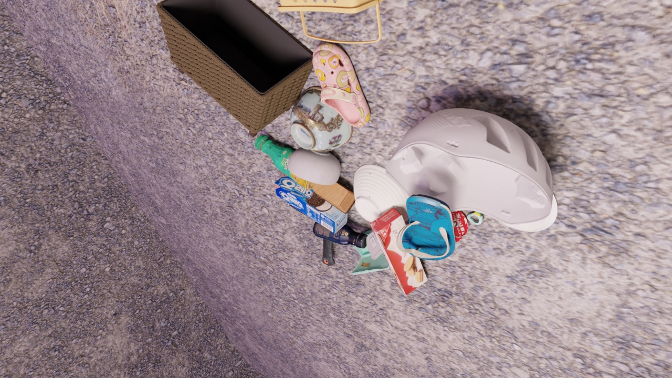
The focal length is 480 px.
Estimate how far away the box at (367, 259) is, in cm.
132.6
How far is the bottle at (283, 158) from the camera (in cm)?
133.5
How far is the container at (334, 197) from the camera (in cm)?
125.9
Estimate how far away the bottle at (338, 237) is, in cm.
133.0
